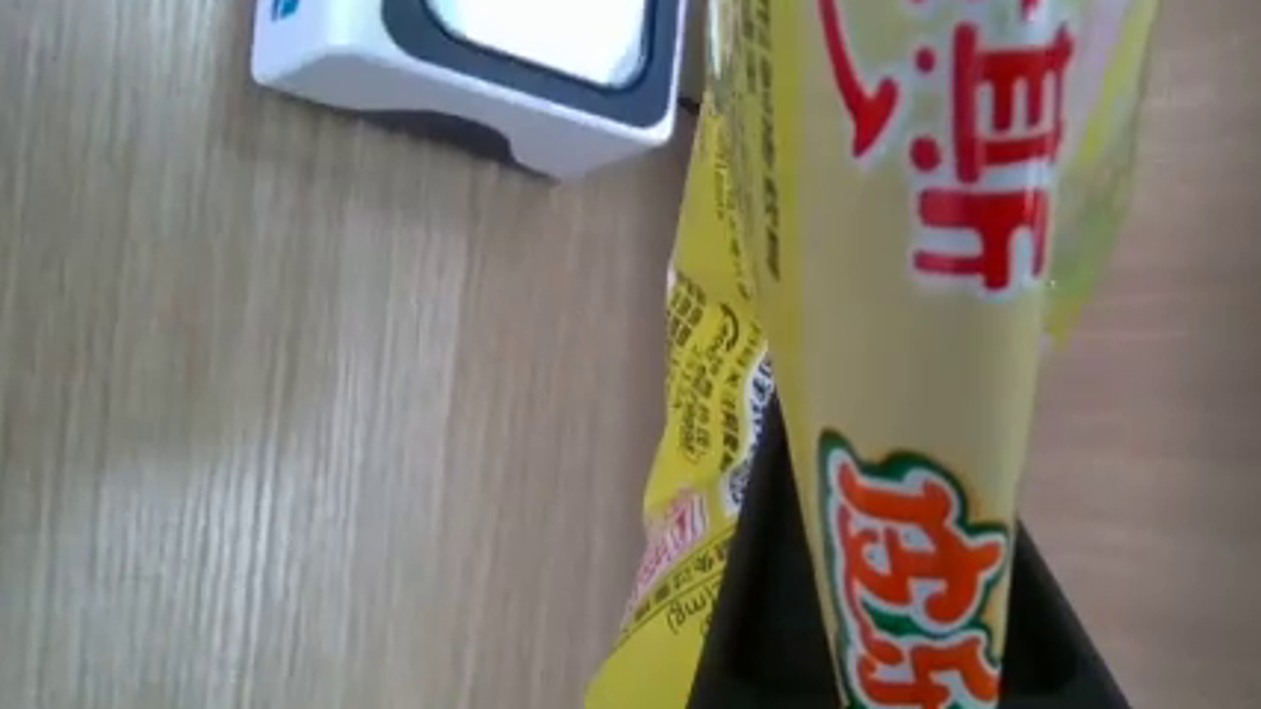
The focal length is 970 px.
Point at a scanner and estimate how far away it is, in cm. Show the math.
Location: (485, 33)
Opposite edges: (252, 53), (680, 53)
Size in pixels = 680 - 252 = 428 px
Real size ≈ 12.3 cm
Distance from the camera = focal length · real size / size in pixels = 970 · 12.3 / 428 = 27.9 cm
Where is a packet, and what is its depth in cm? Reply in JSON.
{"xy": [896, 311], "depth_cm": 5.0}
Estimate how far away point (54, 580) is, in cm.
25.1
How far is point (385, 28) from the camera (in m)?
0.26
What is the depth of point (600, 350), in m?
0.37
